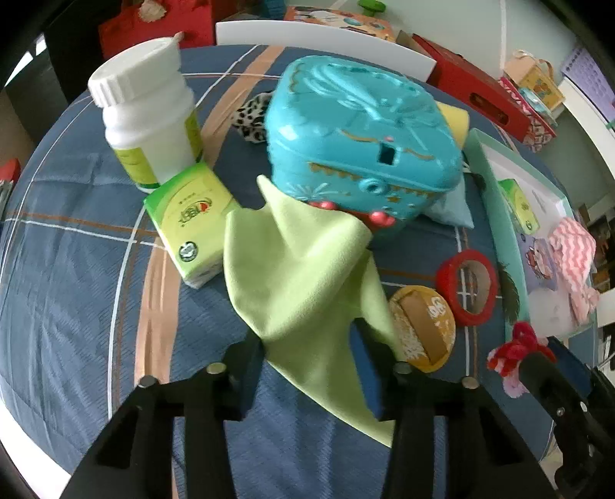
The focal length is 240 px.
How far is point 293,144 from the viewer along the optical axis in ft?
0.22

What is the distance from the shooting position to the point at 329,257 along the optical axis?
0.10 meters

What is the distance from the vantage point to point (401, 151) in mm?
67

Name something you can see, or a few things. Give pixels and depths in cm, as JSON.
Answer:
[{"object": "green tissue pack", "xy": [188, 222], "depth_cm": 11.2}, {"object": "light green cloth", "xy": [296, 268], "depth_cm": 10.9}, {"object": "turquoise toy chest", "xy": [357, 141], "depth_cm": 6.5}, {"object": "white bottle", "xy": [146, 107], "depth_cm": 7.5}]

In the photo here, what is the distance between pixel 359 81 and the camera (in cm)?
7.3

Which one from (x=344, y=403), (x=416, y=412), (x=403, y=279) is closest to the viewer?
(x=416, y=412)

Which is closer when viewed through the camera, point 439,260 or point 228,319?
point 228,319

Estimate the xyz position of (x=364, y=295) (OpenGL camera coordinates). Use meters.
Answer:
(0.030, -0.016, -0.117)

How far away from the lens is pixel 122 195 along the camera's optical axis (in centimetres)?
13.3

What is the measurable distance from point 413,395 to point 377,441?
75 mm

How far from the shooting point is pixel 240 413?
6.4cm

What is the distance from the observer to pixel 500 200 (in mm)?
150

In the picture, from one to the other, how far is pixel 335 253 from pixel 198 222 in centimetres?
7.1

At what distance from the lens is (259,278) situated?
10.9 centimetres

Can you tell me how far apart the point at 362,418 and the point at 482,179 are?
231mm

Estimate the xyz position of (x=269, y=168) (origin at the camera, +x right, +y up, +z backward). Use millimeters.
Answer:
(-25, 67, -155)

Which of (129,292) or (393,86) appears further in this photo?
(129,292)

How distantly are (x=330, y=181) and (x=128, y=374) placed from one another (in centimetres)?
14.7
